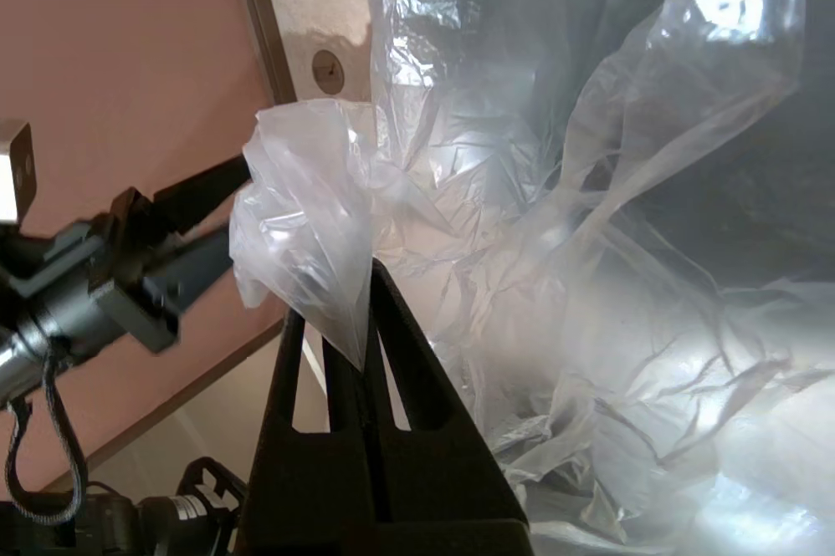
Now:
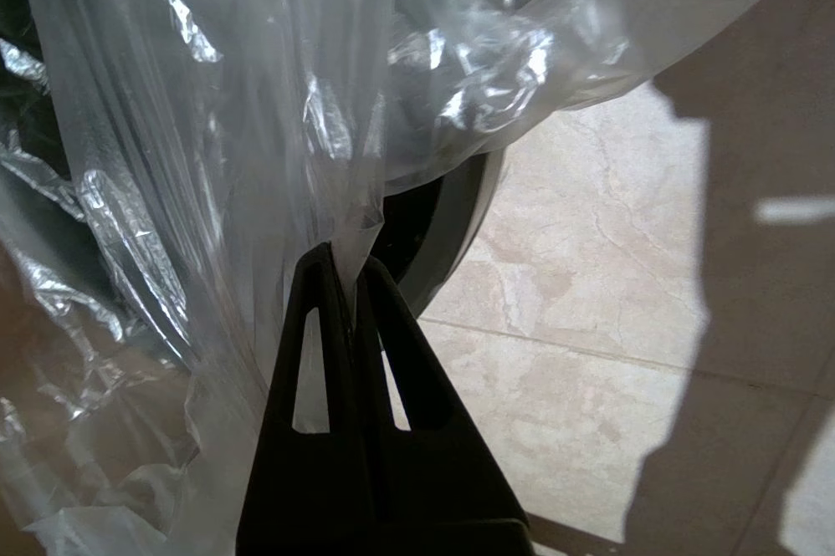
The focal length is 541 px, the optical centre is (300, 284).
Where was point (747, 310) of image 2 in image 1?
out of view
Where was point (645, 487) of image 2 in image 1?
out of view
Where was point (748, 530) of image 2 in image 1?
out of view
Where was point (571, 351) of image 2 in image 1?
out of view
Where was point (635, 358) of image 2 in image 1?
out of view
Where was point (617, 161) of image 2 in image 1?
out of view
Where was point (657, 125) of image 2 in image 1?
out of view
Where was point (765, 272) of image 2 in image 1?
out of view
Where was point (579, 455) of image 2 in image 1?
out of view
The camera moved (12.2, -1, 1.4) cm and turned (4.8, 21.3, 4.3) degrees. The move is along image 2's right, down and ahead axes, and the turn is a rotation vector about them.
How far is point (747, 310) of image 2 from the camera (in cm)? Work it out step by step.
Same point in image 1: out of view, so can't triangulate
Depth by eye ≈ 38.1 cm
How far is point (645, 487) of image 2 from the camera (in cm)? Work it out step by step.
Same point in image 1: out of view, so can't triangulate
Depth by eye ≈ 50.2 cm
